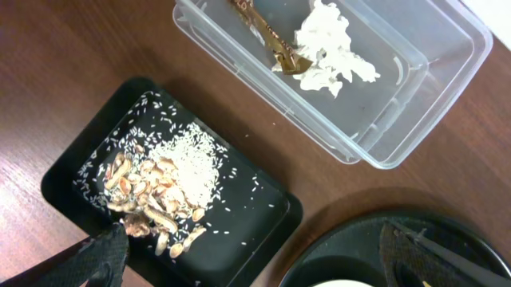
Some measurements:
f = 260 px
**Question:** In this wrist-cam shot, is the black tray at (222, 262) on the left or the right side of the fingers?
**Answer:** In the photo, the black tray at (222, 262) is found to the left of the gripper.

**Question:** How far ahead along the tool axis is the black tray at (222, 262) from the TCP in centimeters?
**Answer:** Projected onto the approach axis, the distance from the fingertips to the black tray at (222, 262) comes to 17.0 cm.

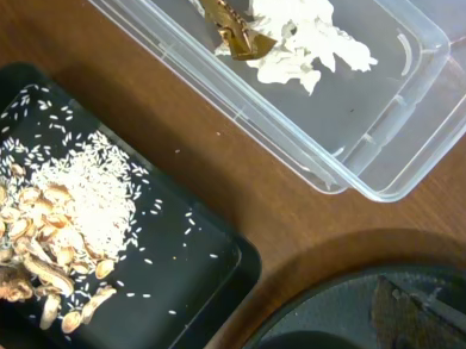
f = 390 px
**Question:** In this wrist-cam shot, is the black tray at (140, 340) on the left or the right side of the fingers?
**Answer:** In the photo, the black tray at (140, 340) is found to the left of the gripper.

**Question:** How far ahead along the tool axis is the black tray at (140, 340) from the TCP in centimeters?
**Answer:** Projected onto the approach axis, the distance from the fingertips to the black tray at (140, 340) comes to 16.9 cm.

